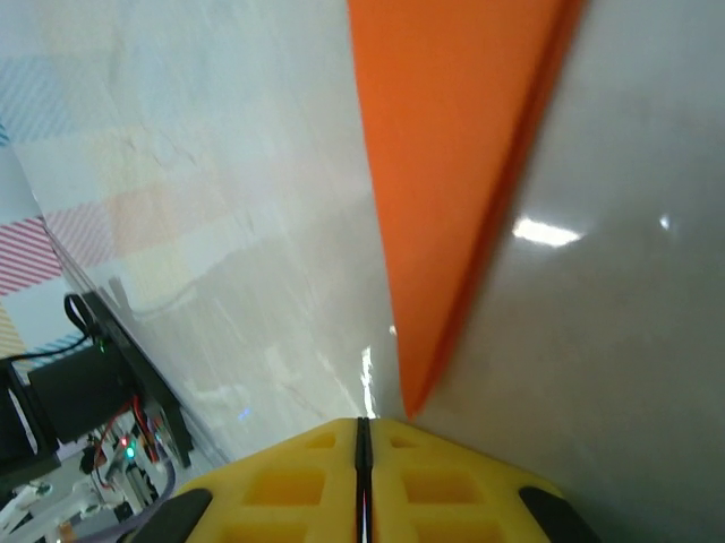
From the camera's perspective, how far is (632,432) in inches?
2.01

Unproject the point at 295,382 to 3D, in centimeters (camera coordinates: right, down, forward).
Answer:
(-1.7, 3.0, 12.1)

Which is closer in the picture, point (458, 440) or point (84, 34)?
point (458, 440)

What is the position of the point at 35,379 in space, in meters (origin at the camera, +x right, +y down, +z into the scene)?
(-0.226, 0.075, 0.310)

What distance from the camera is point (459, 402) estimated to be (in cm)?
7.2

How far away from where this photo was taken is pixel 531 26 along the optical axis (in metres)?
0.042

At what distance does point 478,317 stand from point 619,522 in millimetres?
32

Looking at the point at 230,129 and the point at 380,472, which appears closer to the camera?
the point at 380,472

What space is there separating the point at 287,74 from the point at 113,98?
0.105 metres

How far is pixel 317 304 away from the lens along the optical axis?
95mm

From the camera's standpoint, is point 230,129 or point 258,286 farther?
point 258,286

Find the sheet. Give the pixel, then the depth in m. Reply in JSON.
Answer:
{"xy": [453, 170], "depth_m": 0.056}

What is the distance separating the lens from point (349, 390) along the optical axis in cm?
9.9

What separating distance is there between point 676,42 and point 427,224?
0.033 meters

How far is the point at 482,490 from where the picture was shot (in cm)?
6.3

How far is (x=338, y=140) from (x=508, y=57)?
0.031m

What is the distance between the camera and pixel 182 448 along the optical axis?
0.298 meters

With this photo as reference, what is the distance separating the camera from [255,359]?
0.456ft
